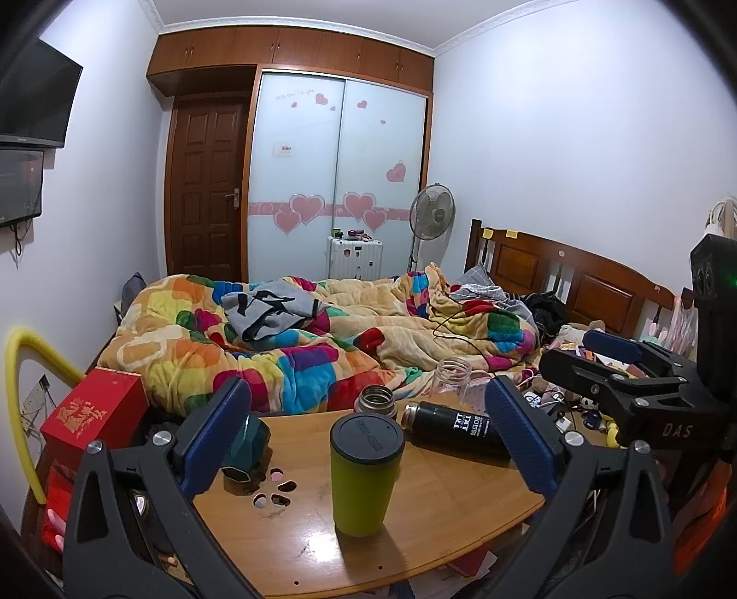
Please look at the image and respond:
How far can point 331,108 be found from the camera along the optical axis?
1929mm

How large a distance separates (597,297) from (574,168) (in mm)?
667

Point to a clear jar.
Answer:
(454, 376)

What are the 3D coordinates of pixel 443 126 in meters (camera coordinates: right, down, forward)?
(0.639, -1.480, 2.063)

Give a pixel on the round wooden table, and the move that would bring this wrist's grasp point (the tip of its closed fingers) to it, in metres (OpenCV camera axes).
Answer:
(442, 512), offset (0.102, 0.260, 0.168)

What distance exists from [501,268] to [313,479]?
1.622m

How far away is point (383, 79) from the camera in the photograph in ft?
6.350

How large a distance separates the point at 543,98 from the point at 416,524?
1940mm

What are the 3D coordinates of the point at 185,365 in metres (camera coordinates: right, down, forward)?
(-0.434, 0.159, 0.557)

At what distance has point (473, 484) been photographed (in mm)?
344

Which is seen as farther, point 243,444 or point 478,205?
point 478,205

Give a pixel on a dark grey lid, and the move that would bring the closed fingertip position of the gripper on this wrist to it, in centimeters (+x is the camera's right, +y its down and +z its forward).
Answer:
[368, 437], offset (-0.1, 8.5, 9.1)

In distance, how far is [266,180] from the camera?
6.539 feet

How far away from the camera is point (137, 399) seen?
44.5 cm

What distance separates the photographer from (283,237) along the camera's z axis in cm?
219.3

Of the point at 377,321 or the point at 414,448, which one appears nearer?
the point at 414,448

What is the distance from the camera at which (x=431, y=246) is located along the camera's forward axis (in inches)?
94.17

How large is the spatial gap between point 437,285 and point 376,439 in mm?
1009

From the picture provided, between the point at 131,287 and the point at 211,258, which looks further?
the point at 211,258

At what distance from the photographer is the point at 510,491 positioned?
32.3 centimetres
